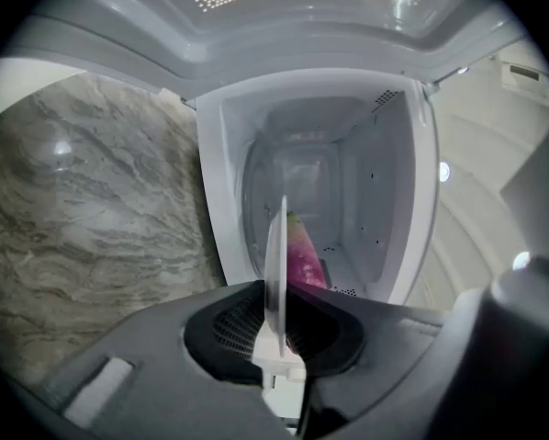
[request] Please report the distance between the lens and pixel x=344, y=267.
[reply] I'd estimate 27.4 cm.
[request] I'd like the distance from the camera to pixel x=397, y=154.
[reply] 11.2 cm.
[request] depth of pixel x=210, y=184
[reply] Roughly 12.2 cm from the viewpoint.
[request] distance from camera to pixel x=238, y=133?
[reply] Roughly 13.0 cm from the viewpoint.
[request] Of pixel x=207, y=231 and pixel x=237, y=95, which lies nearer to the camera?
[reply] Pixel x=237, y=95 is the nearer one.
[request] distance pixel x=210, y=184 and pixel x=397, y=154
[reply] Straight line: 19.7 cm.
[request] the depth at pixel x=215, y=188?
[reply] I'd estimate 12.3 cm.
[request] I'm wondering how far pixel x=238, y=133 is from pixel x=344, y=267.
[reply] About 30.8 cm.
